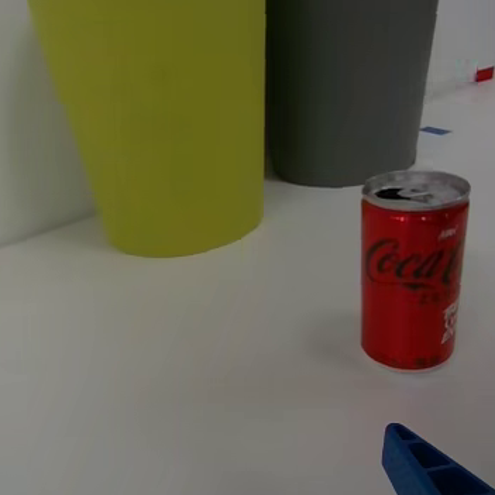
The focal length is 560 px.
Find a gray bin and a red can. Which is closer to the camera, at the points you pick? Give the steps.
Gray bin: pixel (350, 41), depth ≈ 49.4 cm
Red can: pixel (411, 239), depth ≈ 27.2 cm
Comparison: 27.2 < 49.4
Closer to the camera: red can
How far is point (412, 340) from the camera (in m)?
0.300
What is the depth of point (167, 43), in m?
0.392
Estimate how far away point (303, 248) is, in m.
0.469
